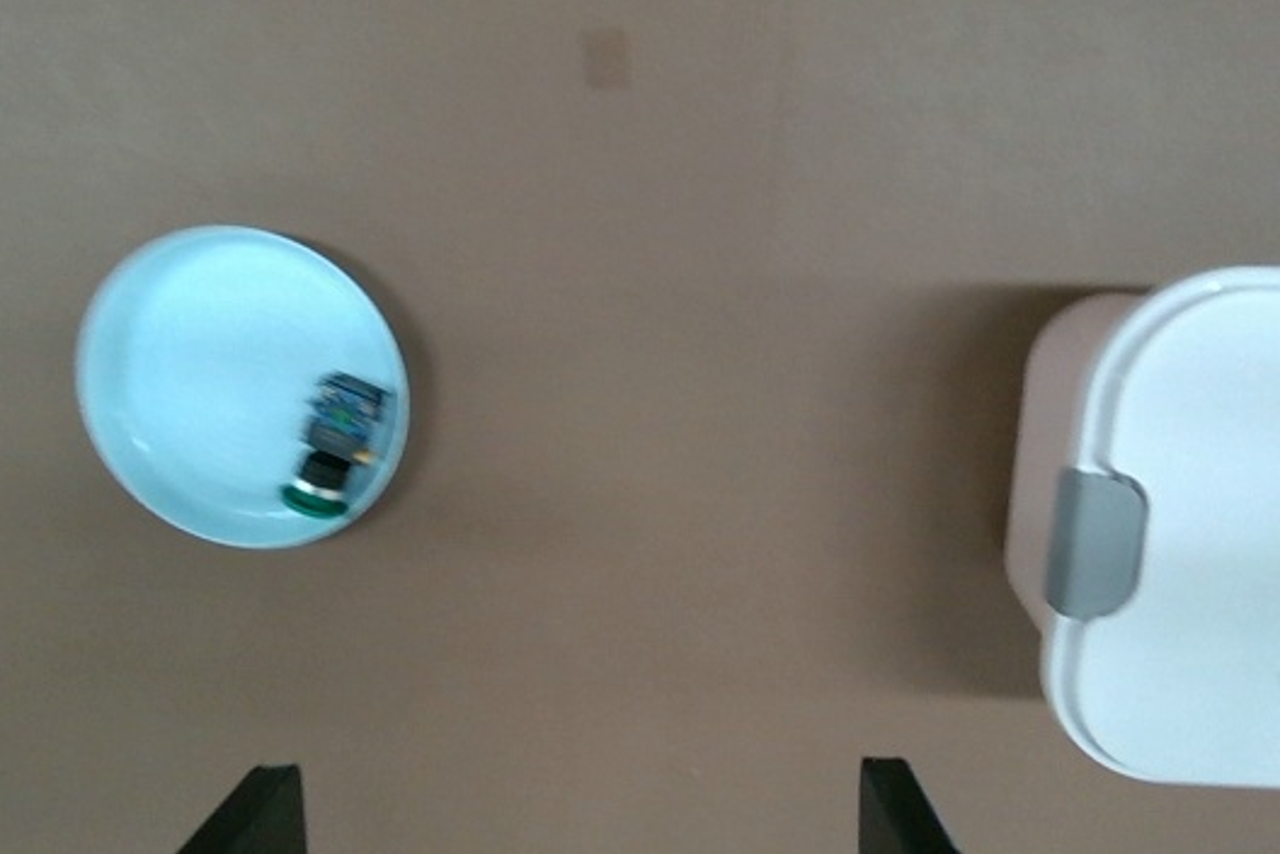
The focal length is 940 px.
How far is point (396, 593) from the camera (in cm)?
58.2
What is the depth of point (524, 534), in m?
0.57
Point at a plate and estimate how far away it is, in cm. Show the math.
Position in the image: (216, 328)
Edges: (120, 265), (365, 510)
Size in the image = sqrt((365 - 120)**2 + (510 - 265)**2) = 346 px
Physical size ~ 19.3 cm
Depth = focal length * physical size / size in the image = 940 * 19.3 / 346 = 52.4 cm
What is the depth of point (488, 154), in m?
0.52
